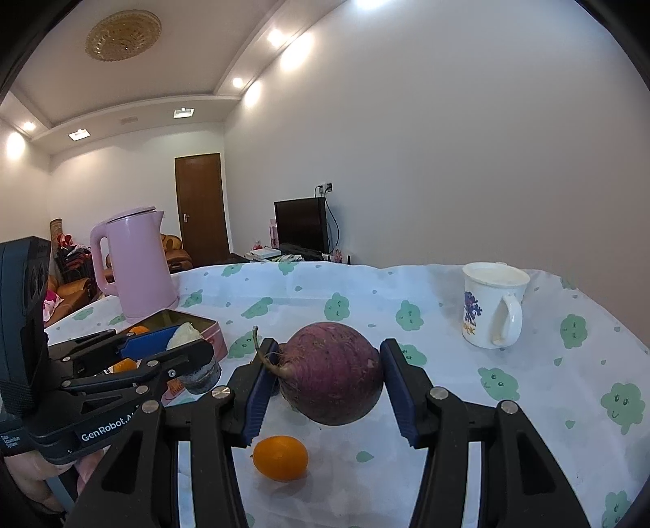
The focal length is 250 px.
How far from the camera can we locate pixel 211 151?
12.282 feet

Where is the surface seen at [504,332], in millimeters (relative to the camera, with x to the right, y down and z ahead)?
(210, 62, 240)

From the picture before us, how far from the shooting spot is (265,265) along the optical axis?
0.506 meters

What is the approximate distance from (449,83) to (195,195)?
416.4 centimetres

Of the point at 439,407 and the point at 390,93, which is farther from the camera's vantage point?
the point at 390,93

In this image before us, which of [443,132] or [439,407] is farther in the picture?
[443,132]

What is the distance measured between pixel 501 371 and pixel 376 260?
148.4 centimetres

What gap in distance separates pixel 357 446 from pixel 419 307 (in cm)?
26.5

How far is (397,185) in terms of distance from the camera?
1.396 meters

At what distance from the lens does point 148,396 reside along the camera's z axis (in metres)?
0.086

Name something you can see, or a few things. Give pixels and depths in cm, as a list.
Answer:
- small kumquat (280, 458): 13.7 cm
- round purple fruit (333, 372): 9.4 cm

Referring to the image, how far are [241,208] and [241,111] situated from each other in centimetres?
155.4

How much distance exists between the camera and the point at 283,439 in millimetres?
151

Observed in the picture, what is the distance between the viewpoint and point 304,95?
1.823m

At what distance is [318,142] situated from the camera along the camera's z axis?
1851 millimetres

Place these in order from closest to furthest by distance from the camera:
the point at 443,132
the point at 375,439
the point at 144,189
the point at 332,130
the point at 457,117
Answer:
the point at 375,439 → the point at 457,117 → the point at 443,132 → the point at 332,130 → the point at 144,189

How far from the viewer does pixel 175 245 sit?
3.346 m

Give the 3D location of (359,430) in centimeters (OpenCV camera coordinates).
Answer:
(2.7, 13.0, 18.8)
